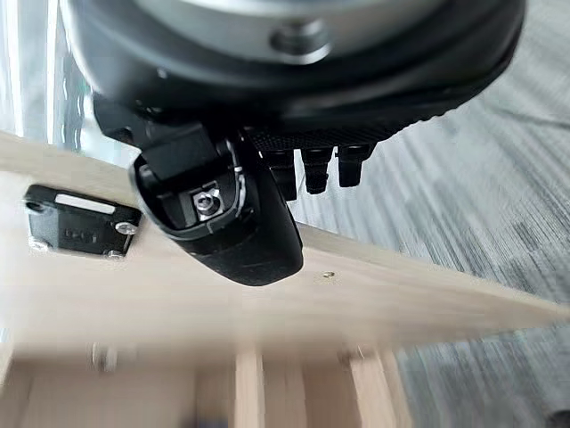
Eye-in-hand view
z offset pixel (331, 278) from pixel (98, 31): 0.101m
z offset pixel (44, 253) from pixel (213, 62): 0.052m
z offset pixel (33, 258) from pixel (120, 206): 0.024m
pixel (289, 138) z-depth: 0.068m
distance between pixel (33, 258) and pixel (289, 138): 0.107m
